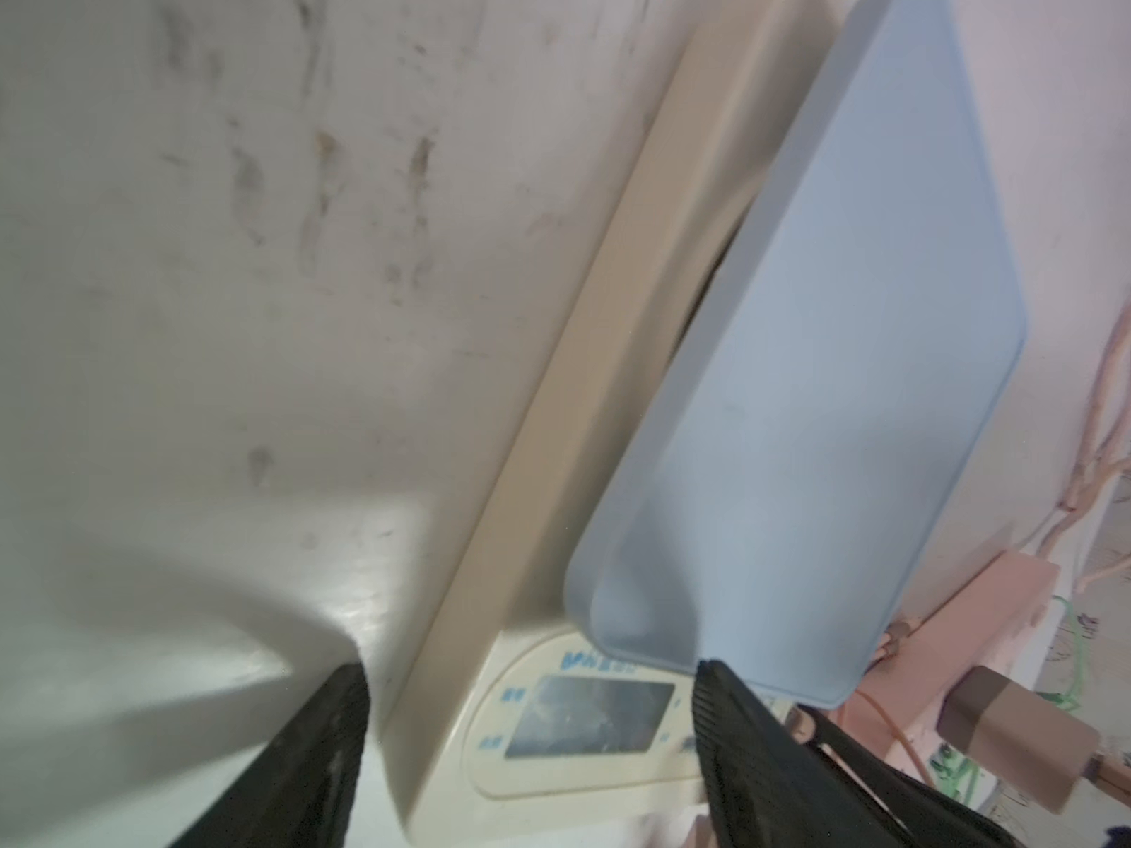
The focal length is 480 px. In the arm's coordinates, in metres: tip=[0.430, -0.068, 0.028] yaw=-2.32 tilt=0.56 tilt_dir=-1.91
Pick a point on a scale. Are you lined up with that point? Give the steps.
Scale: pixel (534, 734)
Where the gripper would land: (534, 687)
Error right in the image: about 0.000 m
Error up in the image: about -0.012 m
Image right, in the arm's axes = (cos(yaw), sin(yaw)) = (cos(-2.32), sin(-2.32)) = (-0.681, -0.732)
Image up, in the arm's axes = (-sin(yaw), cos(yaw)) = (0.732, -0.681)
Move = error right * image right + error up * image up = 0.000 * (-0.681, -0.732) + (-0.012) * (0.732, -0.681) = (-0.009, 0.008) m
Target = tip + move = (0.430, -0.068) + (-0.009, 0.008) = (0.421, -0.060) m
Length of the move = sqrt((-0.009)^2 + 0.008^2) = 0.012 m
Lined up (within 0.02 m)? 0.012 < 0.02, so yes
